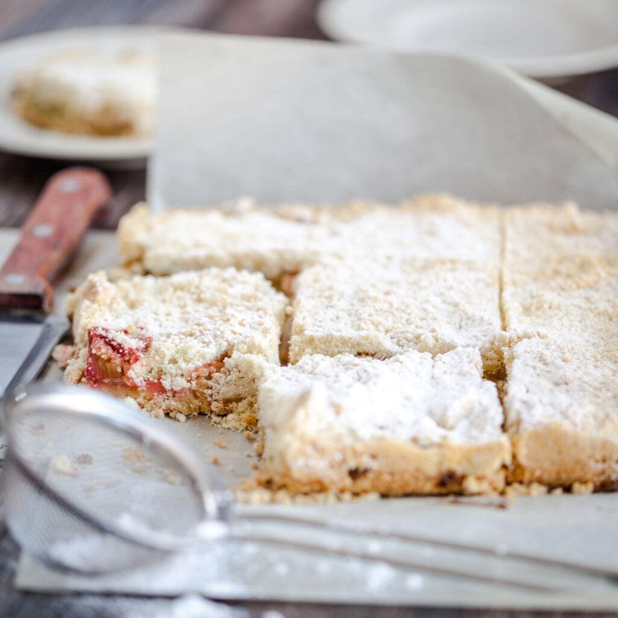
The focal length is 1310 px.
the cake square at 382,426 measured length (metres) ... 0.065
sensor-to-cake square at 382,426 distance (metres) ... 0.353
